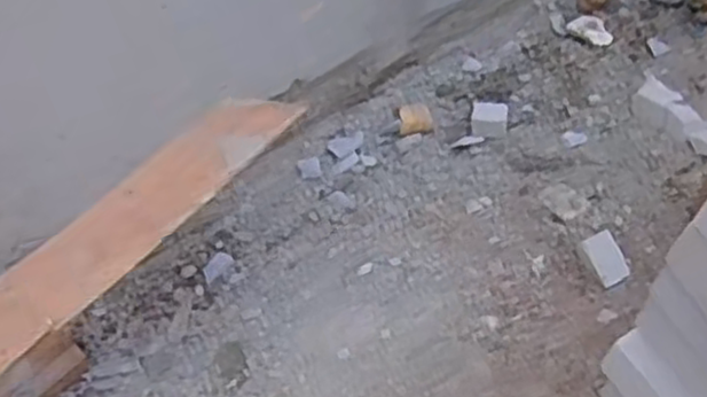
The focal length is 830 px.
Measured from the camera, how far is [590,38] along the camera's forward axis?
6.861 ft

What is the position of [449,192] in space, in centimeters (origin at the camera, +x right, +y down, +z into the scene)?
(20.9, -1.4, 178.7)

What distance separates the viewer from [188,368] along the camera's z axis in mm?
1565

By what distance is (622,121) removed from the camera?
191.9 centimetres

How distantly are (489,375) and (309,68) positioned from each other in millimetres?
743

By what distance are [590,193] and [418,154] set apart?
0.388 metres

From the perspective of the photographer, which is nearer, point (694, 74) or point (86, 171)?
point (86, 171)

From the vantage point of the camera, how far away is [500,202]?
5.776 ft

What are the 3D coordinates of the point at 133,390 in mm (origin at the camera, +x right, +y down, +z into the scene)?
(-406, 355, 1545)

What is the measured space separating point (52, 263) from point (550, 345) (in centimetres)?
87.8

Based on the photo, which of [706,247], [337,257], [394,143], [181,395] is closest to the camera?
[706,247]

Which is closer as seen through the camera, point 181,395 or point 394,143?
point 181,395

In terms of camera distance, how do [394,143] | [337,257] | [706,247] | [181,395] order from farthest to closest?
1. [394,143]
2. [337,257]
3. [181,395]
4. [706,247]

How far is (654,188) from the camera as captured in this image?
1.780 metres

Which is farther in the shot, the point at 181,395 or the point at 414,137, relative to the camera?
the point at 414,137

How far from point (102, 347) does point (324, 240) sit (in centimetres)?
48.1

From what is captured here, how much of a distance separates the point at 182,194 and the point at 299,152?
2.114ft

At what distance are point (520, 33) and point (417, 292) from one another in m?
0.832

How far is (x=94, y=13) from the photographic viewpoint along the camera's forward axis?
1439 millimetres

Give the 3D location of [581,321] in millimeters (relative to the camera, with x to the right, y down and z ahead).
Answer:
(437, 236, 1558)

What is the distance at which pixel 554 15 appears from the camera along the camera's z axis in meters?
2.156

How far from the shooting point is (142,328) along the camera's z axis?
1640 mm

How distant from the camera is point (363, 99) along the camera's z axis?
1955 mm
